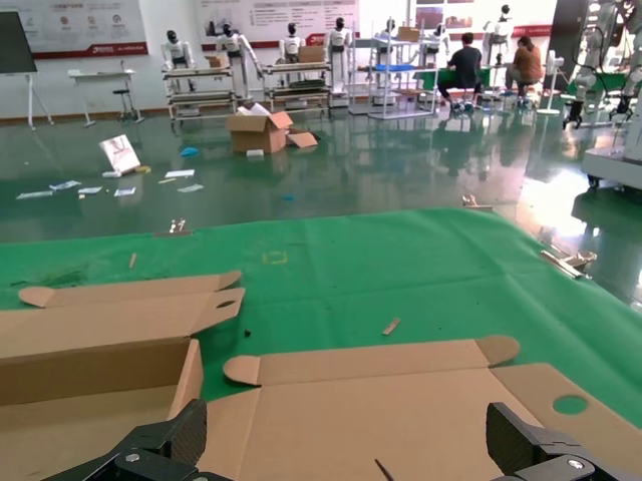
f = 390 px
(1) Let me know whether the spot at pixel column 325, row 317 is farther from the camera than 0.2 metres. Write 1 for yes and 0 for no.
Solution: 1
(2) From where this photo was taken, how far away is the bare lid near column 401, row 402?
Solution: 0.35 metres
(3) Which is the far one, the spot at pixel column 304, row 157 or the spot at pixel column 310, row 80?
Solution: the spot at pixel column 310, row 80
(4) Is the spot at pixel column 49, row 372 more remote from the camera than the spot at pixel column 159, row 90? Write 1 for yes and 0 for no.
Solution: 0
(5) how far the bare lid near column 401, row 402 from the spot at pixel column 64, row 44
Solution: 7.01 metres
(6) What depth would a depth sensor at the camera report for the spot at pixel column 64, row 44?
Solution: 5.50 metres
